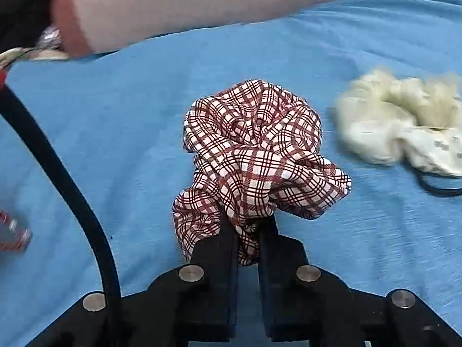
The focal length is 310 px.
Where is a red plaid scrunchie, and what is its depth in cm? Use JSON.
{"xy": [261, 159], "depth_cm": 10.1}
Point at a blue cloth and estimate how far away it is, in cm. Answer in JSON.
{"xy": [449, 288], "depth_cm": 15.0}
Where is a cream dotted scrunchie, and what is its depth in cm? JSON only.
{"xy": [414, 122], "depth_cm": 20.8}
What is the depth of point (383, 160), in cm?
21.2
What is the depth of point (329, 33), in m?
0.371
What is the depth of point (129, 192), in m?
0.266
